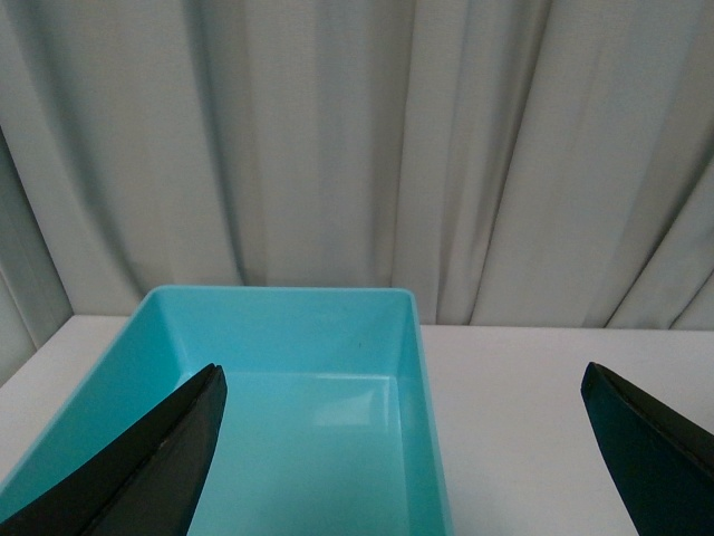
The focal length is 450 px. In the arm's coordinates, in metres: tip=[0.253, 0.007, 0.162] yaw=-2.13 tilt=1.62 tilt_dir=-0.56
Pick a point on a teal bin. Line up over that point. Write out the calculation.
Teal bin: at (423, 424)
Where the gripper would land: below the picture
Gap right in the picture: about 0.038 m
Gap up in the picture: about 0.131 m
Picture right, in the arm's axes = (cos(yaw), sin(yaw)) = (cos(-2.13), sin(-2.13)) = (-0.531, -0.848)
Picture up, in the arm's axes = (-sin(yaw), cos(yaw)) = (0.848, -0.531)
Move = gap right * picture right + gap up * picture up = 0.038 * (-0.531, -0.848) + 0.131 * (0.848, -0.531) = (0.091, -0.102) m
Goal = tip + move = (0.253, 0.007) + (0.091, -0.102) = (0.344, -0.095) m
Distance to move = sqrt(0.091^2 + (-0.102)^2) = 0.137 m
Already lined up (within 0.02 m)? 0.137 >= 0.02, so no
